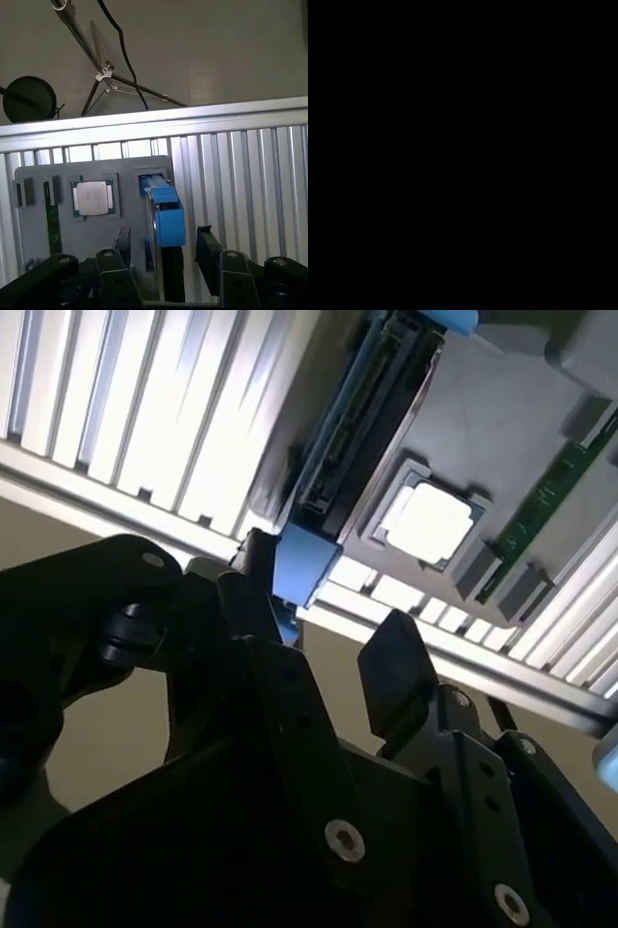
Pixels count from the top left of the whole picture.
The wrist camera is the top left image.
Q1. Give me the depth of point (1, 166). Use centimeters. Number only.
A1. 33.1

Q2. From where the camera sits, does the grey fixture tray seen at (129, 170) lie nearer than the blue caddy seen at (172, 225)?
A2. no

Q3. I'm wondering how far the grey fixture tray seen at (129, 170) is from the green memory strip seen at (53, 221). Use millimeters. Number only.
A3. 116

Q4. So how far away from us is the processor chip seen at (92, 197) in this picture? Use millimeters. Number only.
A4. 317

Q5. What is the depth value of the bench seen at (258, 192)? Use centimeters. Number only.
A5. 34.9

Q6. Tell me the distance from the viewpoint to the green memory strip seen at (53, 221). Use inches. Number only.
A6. 12.4

